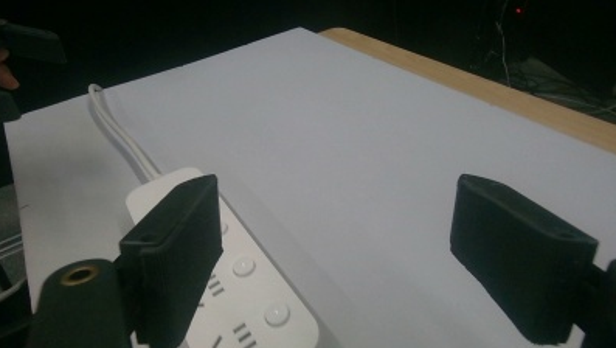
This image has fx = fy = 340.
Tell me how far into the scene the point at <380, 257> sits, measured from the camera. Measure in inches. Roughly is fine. ~11 in
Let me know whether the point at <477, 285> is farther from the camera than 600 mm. No
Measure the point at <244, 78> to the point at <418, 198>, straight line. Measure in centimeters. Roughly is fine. ~33 cm
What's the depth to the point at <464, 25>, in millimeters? ~1752 mm
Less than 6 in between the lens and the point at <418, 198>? No
